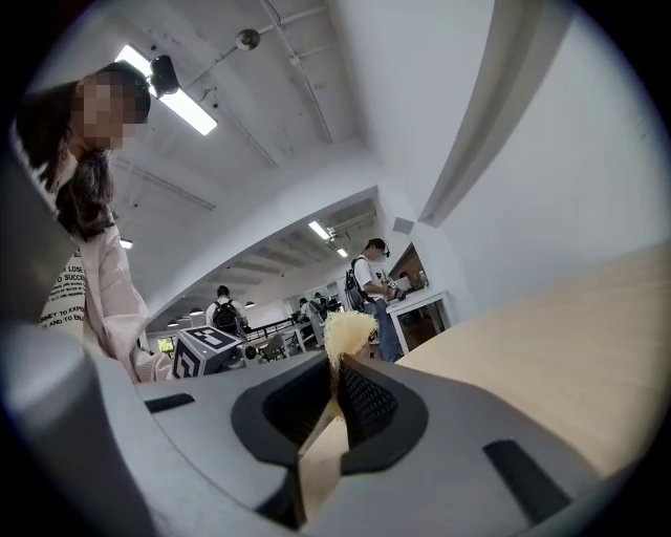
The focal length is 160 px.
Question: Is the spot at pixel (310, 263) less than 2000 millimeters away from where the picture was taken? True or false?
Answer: false

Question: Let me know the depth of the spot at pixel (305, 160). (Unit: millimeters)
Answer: 2065 millimeters

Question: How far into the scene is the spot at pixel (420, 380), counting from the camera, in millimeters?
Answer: 65 millimeters

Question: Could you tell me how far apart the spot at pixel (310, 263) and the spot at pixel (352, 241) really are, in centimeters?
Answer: 156.3 centimeters

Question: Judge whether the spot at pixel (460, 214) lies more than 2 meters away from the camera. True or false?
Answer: false

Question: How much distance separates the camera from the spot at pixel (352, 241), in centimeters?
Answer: 510.6 centimeters

